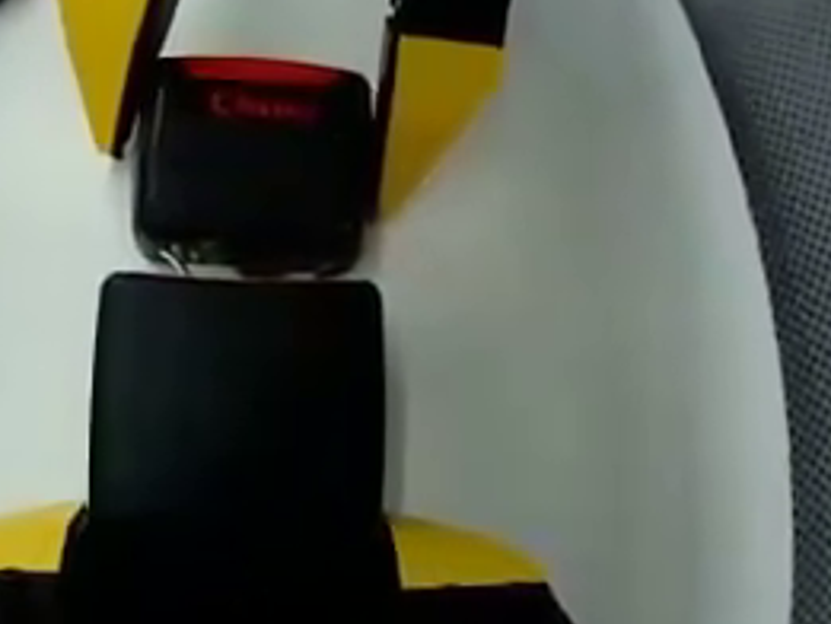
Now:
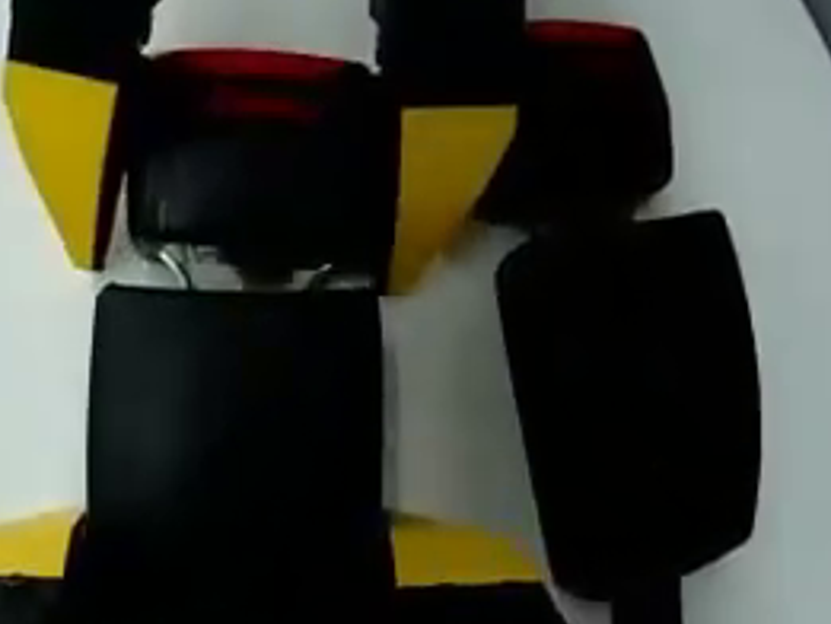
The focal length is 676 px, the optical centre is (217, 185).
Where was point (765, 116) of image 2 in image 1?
[605, 191]
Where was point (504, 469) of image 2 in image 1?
hidden
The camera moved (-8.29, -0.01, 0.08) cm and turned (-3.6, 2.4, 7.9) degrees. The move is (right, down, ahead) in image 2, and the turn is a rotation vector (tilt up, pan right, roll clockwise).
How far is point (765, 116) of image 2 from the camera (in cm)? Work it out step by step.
Match in image 1: (605, 191)
Lens distortion: too large to triangulate
Depth ≈ 17.0 cm
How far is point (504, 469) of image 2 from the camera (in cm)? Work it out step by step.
Match in image 1: hidden, so can't triangulate
Depth ≈ 13.2 cm
